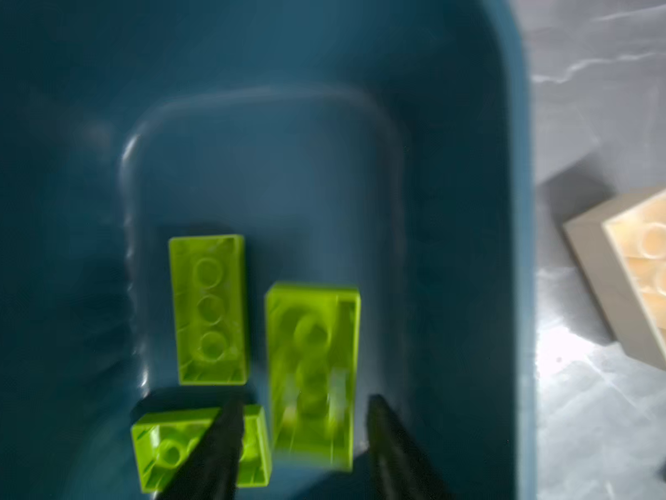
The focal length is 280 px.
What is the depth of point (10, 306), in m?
0.095
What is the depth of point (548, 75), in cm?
13.0
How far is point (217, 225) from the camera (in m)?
0.141
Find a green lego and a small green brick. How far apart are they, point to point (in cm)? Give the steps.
Green lego: at (207, 259), depth ≈ 13.1 cm
Small green brick: at (166, 434), depth ≈ 13.7 cm
Offset in the image plane ≈ 8.4 cm
Depth offset = 13.7 − 13.1 = 0.6 cm
Total distance = √(offset in the image plane² + depth offset²) = √(8.4² + 0.6²) = 8.4 cm
